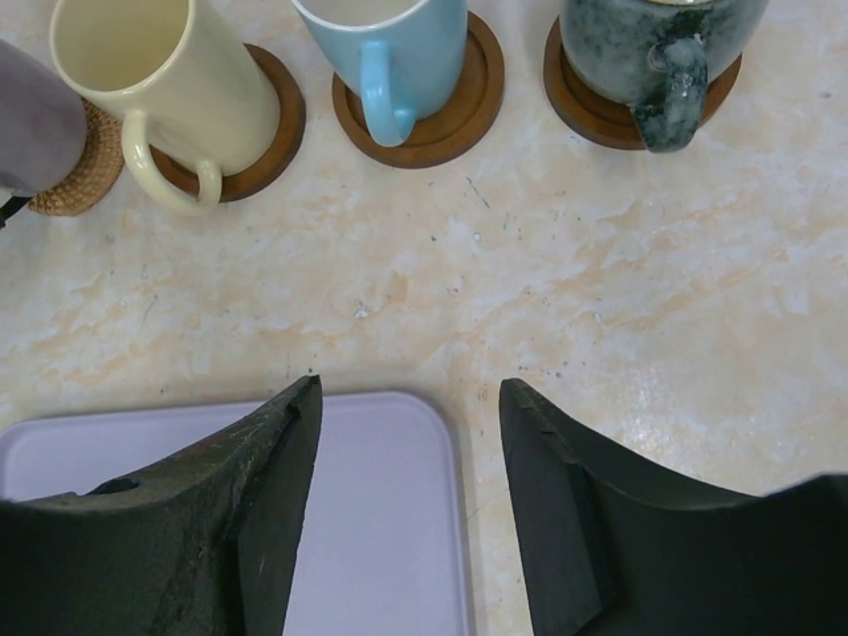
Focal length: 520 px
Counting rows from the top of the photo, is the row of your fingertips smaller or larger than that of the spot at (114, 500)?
Smaller.
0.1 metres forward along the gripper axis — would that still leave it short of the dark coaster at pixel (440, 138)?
Yes.
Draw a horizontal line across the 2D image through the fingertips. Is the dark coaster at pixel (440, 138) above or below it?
Above.
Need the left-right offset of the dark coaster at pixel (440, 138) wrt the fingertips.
Right 0.015 metres.
